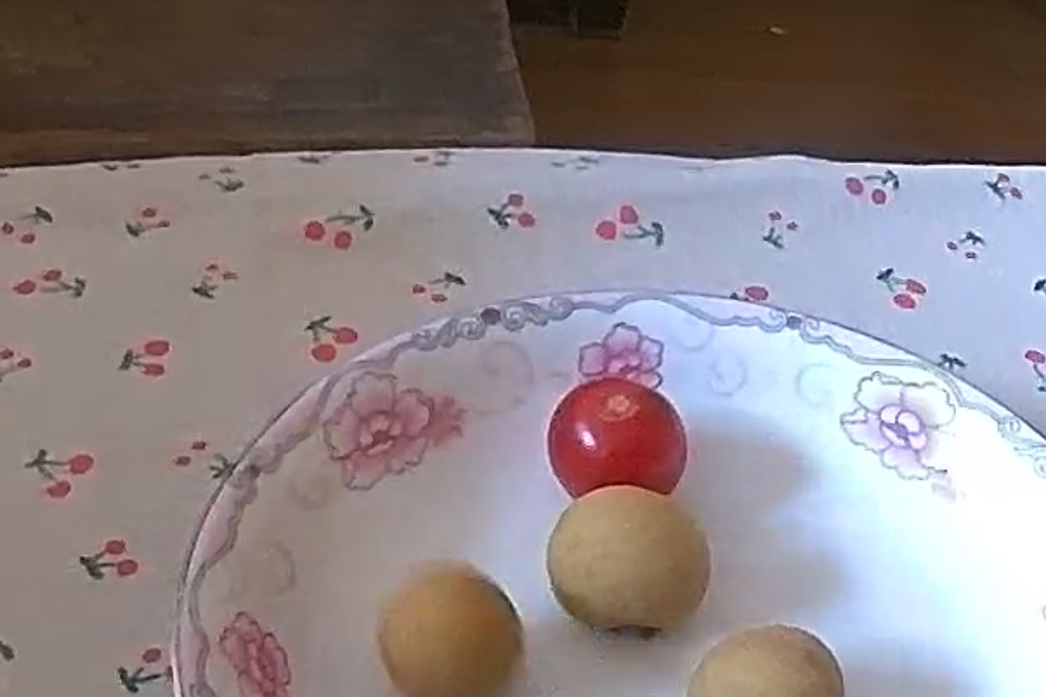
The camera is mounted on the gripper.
[request] Counting pixel rows from the top of the image, which of the red cherry tomato @ (611, 430) or the tan longan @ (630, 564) has the higher row index?
[reply] The tan longan
[request] If the left and right halves of the photo were swapped, would the part of the white floral plate @ (871, 501) end up in the left half?
[reply] Yes
